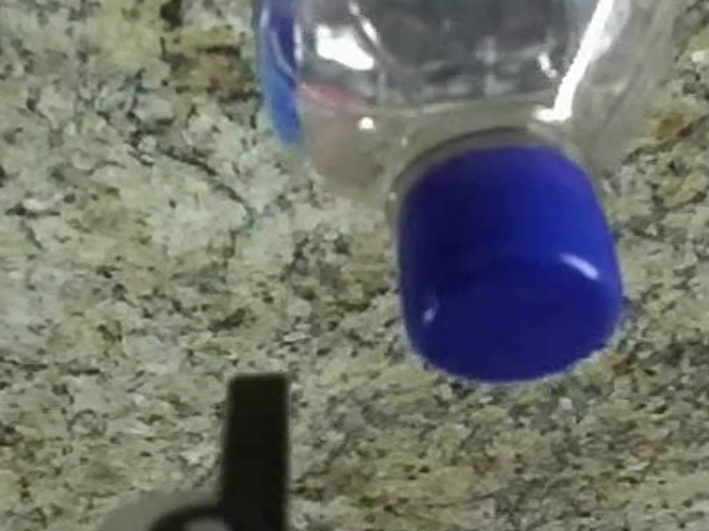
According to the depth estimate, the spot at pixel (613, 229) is 0.44 m from the camera.
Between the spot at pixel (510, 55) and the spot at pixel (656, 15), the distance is 0.03 m.
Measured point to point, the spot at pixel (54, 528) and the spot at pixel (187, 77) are 0.28 m apart.
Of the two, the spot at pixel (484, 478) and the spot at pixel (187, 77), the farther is the spot at pixel (484, 478).
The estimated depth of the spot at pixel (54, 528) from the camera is 0.58 m.
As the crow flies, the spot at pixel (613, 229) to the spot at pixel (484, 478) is 0.17 m.
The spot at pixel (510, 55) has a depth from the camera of 0.19 m.
